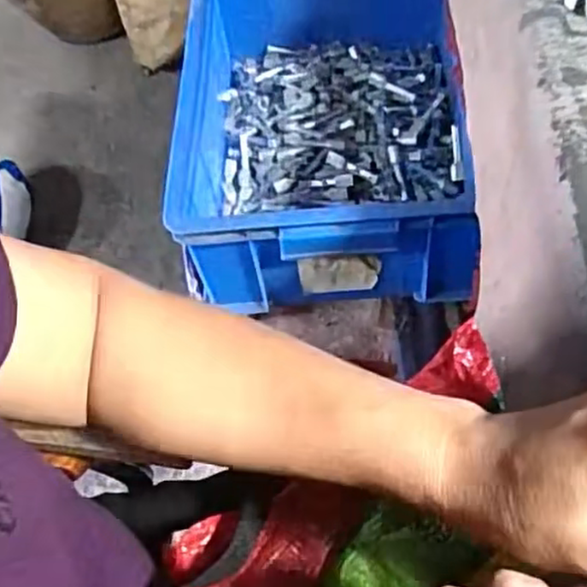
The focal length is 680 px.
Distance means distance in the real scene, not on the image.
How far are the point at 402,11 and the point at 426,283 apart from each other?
36.2 cm

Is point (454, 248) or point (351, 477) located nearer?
point (351, 477)

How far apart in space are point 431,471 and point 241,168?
21.86 inches

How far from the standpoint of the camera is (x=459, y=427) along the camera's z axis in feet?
0.900

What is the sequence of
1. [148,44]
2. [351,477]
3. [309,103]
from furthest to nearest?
[148,44] > [309,103] > [351,477]

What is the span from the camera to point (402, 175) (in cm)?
71.6

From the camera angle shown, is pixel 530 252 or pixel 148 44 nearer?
pixel 530 252

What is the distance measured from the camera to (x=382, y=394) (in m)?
0.295

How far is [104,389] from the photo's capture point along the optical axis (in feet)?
1.098

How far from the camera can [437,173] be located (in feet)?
2.431

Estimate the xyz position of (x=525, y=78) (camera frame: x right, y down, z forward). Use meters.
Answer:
(0.149, -0.137, 0.438)

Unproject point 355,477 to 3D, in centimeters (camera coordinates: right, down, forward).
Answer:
(2.7, 8.1, 29.0)

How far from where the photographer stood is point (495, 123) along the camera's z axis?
499mm

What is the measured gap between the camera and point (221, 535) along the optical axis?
40.6cm

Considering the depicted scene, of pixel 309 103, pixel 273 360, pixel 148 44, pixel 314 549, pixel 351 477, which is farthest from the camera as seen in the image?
pixel 148 44

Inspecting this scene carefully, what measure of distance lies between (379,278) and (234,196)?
20.1 cm

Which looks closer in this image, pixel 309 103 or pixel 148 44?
pixel 309 103

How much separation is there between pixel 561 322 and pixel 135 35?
5.220 ft

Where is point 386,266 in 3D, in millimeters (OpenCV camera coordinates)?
(92, -25, 661)

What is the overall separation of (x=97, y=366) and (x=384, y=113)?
0.532 meters

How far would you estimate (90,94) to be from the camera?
1.941 m

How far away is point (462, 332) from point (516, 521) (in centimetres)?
23.7

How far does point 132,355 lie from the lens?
334mm
